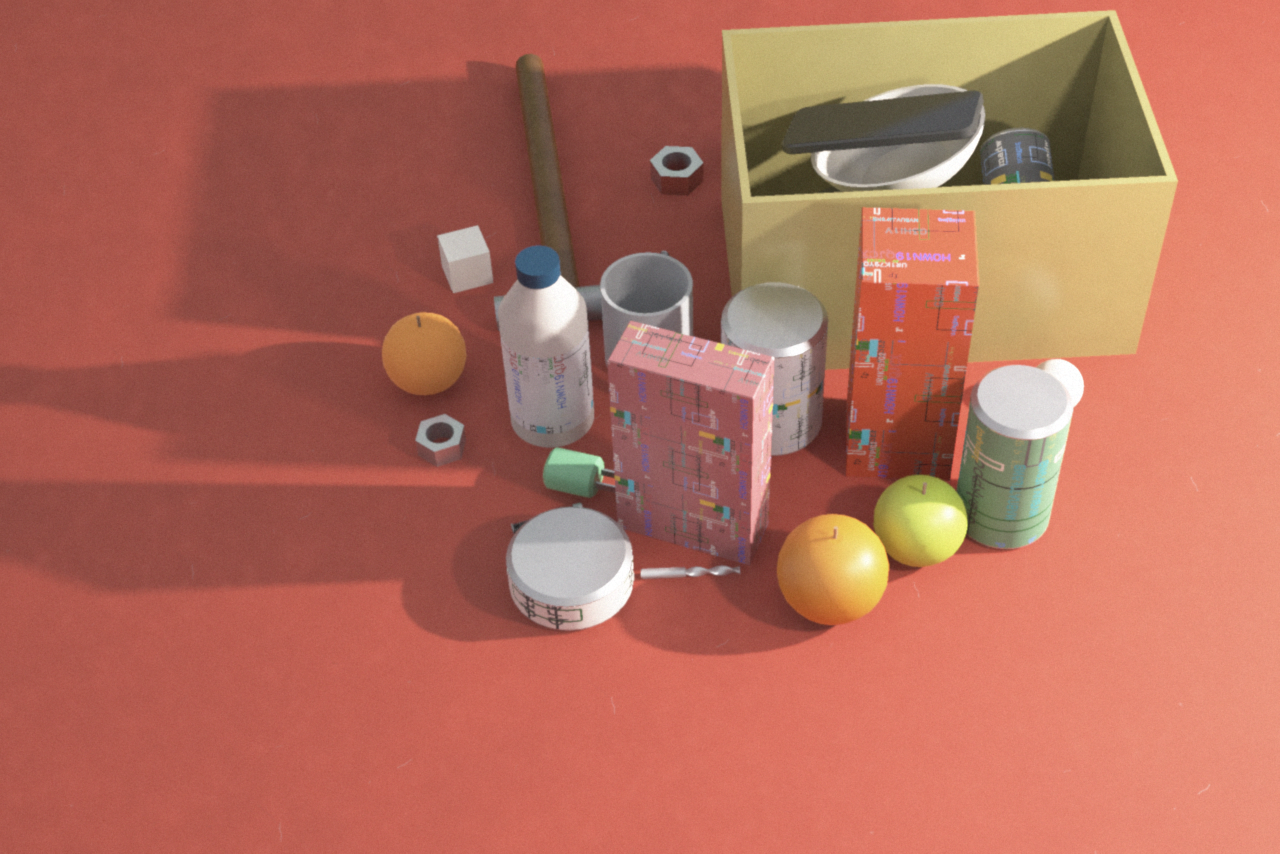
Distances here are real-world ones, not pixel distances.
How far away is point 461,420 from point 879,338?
334mm

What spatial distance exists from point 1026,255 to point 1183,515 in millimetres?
213

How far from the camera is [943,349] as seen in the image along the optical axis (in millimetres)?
1206

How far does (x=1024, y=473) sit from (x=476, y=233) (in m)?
0.492

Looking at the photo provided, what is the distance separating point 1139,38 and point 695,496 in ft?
2.331

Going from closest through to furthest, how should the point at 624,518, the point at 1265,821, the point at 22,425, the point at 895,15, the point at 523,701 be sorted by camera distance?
the point at 1265,821 → the point at 523,701 → the point at 624,518 → the point at 22,425 → the point at 895,15

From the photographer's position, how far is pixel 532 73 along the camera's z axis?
1597mm

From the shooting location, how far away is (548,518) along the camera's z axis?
1247 millimetres

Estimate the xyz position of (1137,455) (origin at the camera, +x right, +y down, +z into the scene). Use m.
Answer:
(0.358, 0.021, 1.314)

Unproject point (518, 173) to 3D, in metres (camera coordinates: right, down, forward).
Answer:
(-0.103, -0.215, 1.546)

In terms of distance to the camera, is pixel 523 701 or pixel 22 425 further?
pixel 22 425

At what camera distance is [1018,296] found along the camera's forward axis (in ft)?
4.369

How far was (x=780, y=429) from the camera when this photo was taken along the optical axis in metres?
1.298

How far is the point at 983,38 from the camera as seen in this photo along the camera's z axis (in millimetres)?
1397

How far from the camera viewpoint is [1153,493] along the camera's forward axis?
4.232 ft

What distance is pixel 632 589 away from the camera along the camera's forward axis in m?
1.248

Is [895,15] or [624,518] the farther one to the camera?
[895,15]
